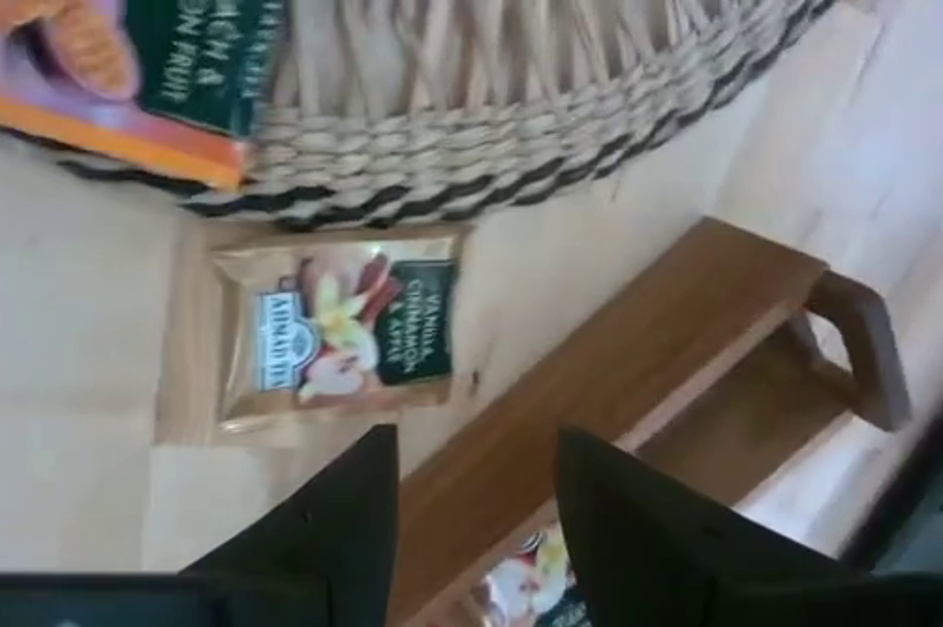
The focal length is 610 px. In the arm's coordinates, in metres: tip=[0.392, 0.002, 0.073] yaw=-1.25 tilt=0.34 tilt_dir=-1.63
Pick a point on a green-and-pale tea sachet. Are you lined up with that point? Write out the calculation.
Green-and-pale tea sachet: pixel (337, 333)
Spot straight below the gripper: (370, 283)
Error right in the picture ≈ -0.011 m
Error up in the picture ≈ -0.014 m
Picture right, in the arm's axes = (cos(yaw), sin(yaw)) = (cos(-1.25), sin(-1.25)) = (0.315, -0.949)
Picture up, in the arm's axes = (-sin(yaw), cos(yaw)) = (0.949, 0.315)
Move = error right × picture right + error up × picture up = -0.011 × (0.315, -0.949) + (-0.014) × (0.949, 0.315) = (-0.017, 0.006) m
New position = tip + move = (0.392, 0.002) + (-0.017, 0.006) = (0.375, 0.008) m
Length of the move = √((-0.017)² + 0.006²) = 0.018 m
Lined up (within 0.02 m)? 0.018 < 0.02, so yes
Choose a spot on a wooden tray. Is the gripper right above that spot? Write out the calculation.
Wooden tray: pixel (671, 368)
Spot straight below the gripper: (370, 283)
Error right in the picture ≈ 0.084 m
Error up in the picture ≈ -0.027 m
Picture right, in the arm's axes = (cos(yaw), sin(yaw)) = (cos(-1.25), sin(-1.25)) = (0.315, -0.949)
Picture up, in the arm's axes = (-sin(yaw), cos(yaw)) = (0.949, 0.315)
Move = error right × picture right + error up × picture up = 0.084 × (0.315, -0.949) + (-0.027) × (0.949, 0.315) = (0.001, -0.088) m
New position = tip + move = (0.392, 0.002) + (0.001, -0.088) = (0.393, -0.086) m
Length of the move = √(0.001² + (-0.088)²) = 0.088 m
Lined up (within 0.02 m)? 0.088 ≥ 0.02, so no
